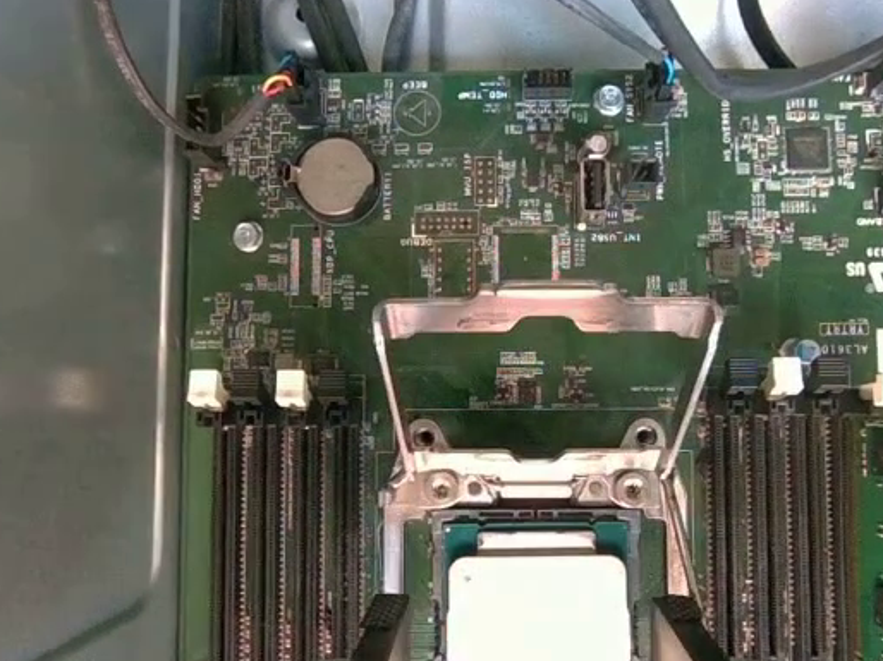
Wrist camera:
- width across the chip seen at 808,141: 0.012m
- the chip seen at 808,141 depth estimate: 0.177m
